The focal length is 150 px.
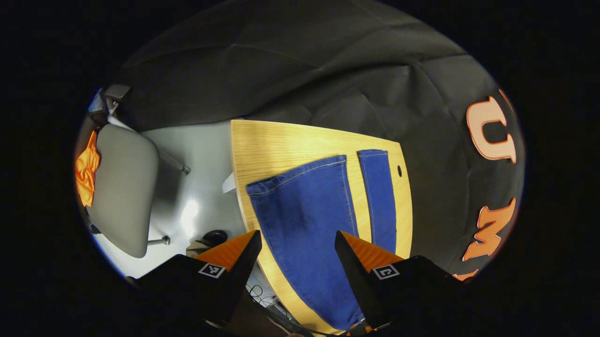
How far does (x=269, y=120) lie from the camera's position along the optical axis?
3.496ft

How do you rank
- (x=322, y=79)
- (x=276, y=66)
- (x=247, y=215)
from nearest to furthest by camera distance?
1. (x=247, y=215)
2. (x=276, y=66)
3. (x=322, y=79)

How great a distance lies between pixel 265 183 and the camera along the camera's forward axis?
0.189 m

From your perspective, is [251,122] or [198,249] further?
[198,249]

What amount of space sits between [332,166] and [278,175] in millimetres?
115

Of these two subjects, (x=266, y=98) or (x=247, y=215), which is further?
(x=266, y=98)

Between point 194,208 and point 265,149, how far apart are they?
2.734ft

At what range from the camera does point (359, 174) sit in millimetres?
345

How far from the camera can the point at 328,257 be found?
230mm

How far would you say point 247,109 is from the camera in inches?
33.48

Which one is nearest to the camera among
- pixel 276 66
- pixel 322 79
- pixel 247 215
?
pixel 247 215

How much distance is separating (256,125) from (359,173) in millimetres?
266

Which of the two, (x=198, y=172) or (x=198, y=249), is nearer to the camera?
(x=198, y=249)

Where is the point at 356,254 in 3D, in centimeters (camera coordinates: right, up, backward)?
(4.4, -7.3, -9.3)

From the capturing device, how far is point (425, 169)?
1.758 feet

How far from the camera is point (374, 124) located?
74.9 centimetres

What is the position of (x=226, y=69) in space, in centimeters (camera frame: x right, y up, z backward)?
(-26.7, 42.3, -37.5)

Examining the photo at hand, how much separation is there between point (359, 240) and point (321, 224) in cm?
12.7

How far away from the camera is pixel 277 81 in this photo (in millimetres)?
580

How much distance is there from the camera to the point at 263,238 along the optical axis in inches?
6.91

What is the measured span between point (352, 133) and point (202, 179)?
87.3 centimetres

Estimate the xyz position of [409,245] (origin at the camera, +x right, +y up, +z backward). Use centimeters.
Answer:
(65.3, -50.1, -59.8)

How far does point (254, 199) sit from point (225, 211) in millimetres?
818
